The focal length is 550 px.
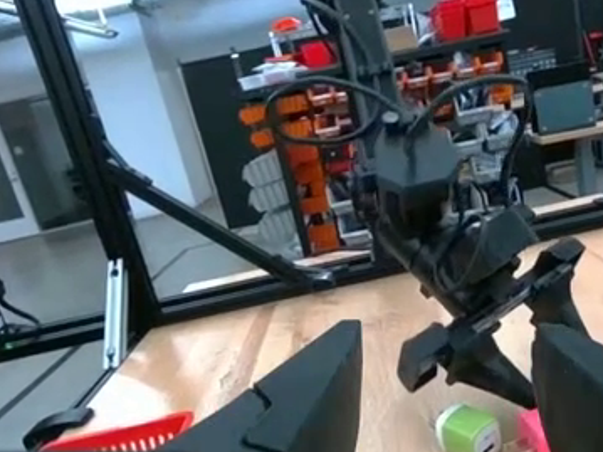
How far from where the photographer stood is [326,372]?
0.080 metres

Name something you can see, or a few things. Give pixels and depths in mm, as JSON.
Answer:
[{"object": "green charger", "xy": [466, 436], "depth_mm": 336}]

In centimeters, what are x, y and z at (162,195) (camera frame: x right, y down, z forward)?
(-17.2, -3.7, 73.4)

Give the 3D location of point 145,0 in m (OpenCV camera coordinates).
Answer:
(-1.153, -1.703, 4.470)

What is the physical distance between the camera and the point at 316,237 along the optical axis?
2784 mm

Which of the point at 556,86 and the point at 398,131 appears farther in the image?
the point at 556,86

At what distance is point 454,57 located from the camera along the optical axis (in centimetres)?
227.2

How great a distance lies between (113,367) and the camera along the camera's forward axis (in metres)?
0.674

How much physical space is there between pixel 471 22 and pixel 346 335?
2.486 m

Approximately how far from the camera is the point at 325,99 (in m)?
2.573

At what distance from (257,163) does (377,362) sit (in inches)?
93.14

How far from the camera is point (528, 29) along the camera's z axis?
12.049 feet

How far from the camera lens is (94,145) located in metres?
0.713

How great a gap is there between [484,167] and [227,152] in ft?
7.299

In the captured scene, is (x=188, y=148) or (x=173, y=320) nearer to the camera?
(x=173, y=320)

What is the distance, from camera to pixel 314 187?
270.9cm

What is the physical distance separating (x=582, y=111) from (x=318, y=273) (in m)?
1.832

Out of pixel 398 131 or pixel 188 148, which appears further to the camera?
pixel 188 148
